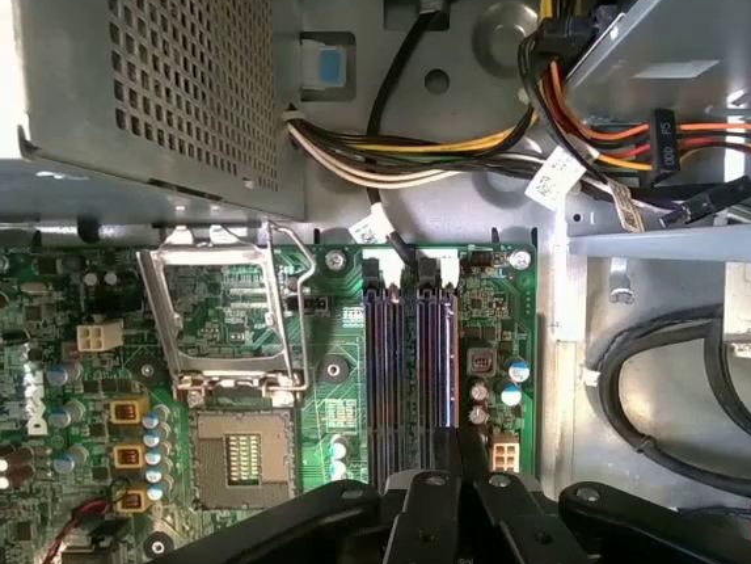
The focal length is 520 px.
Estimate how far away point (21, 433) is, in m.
0.21
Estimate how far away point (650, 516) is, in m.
0.10
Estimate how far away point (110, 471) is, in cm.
21.1
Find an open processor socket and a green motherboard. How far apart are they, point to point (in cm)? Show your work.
Open processor socket: pixel (243, 446), depth ≈ 21.0 cm
Green motherboard: pixel (235, 377), depth ≈ 20.0 cm
Gap in the image plane ≈ 3.0 cm
Depth gap = 21.0 − 20.0 = 1.0 cm
Distance = √(gap in the image plane² + depth gap²) = √(3.0² + 1.0²) = 3.2 cm
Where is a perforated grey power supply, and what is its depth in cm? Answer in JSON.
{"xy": [143, 88], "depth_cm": 8.5}
